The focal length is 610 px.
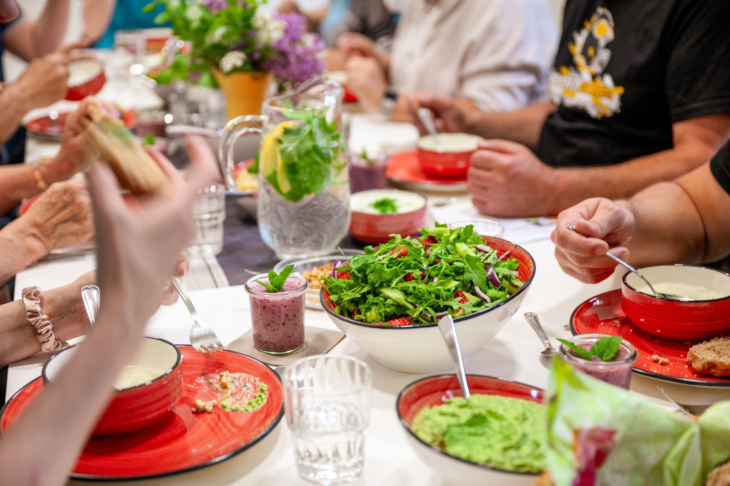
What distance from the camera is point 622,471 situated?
574 mm

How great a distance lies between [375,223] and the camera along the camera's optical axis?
141 cm

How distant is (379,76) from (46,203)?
1824 millimetres

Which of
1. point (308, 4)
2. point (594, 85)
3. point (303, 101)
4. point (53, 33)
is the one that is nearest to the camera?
point (303, 101)

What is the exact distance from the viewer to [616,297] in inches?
42.6

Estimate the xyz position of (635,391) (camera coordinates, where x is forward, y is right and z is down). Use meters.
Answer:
(0.86, 0.38, 0.21)

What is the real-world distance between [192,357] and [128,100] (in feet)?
8.08

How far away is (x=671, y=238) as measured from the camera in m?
1.26

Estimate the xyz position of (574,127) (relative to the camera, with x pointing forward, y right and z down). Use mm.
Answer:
(1899, 654, -363)

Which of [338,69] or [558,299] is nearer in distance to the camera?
[558,299]

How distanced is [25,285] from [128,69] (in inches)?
82.0

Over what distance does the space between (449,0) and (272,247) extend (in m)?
1.78

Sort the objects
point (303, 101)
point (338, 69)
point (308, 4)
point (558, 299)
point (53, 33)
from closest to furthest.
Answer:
point (558, 299) → point (303, 101) → point (53, 33) → point (338, 69) → point (308, 4)

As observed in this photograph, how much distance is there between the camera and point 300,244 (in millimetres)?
1328

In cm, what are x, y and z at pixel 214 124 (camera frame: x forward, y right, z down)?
(247, -61, -48)

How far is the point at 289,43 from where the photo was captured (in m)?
2.15

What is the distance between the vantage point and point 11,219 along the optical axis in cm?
165

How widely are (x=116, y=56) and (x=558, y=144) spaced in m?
2.23

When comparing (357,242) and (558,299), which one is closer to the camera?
(558,299)

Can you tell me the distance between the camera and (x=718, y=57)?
1.46 meters

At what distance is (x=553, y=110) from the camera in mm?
2301

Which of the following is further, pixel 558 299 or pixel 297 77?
pixel 297 77

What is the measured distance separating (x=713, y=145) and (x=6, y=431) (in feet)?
5.26
